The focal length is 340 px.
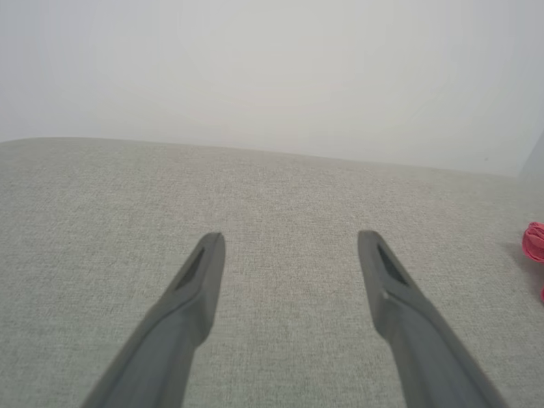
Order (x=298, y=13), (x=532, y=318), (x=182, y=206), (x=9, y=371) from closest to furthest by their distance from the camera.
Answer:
1. (x=9, y=371)
2. (x=532, y=318)
3. (x=182, y=206)
4. (x=298, y=13)

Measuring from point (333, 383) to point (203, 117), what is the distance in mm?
535

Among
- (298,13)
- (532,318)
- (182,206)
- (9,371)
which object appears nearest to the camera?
(9,371)

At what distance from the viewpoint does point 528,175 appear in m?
0.720

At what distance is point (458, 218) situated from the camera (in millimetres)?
340

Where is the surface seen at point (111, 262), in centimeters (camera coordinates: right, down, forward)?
(-11.8, 4.3, 25.4)

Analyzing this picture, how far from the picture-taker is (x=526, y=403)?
18.6 centimetres

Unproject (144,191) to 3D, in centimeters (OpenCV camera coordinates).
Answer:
(-12.3, -1.3, 33.5)

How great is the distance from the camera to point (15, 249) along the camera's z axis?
10.28 inches

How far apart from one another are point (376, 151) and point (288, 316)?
1.739 feet

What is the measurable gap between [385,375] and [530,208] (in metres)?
0.324

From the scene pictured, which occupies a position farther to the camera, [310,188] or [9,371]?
[310,188]

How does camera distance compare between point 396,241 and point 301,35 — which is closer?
point 396,241

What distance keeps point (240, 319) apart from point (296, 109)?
482 millimetres

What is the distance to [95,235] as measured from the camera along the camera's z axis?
277mm

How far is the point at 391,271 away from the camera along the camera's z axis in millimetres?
87

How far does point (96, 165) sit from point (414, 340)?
0.393m

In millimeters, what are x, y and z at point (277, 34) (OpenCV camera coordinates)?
(10, -282, 557)

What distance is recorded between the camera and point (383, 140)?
664 millimetres

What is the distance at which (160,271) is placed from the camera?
0.248 meters

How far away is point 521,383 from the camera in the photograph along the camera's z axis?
0.195 meters

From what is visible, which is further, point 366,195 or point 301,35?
point 301,35

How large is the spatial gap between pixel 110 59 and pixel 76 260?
440 millimetres
